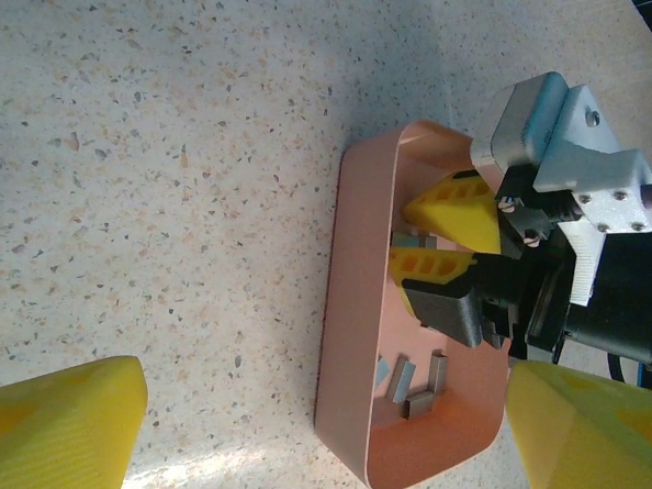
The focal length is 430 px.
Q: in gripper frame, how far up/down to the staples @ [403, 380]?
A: down by 5.2 inches
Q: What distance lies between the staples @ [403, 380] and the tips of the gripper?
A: 7.3 inches
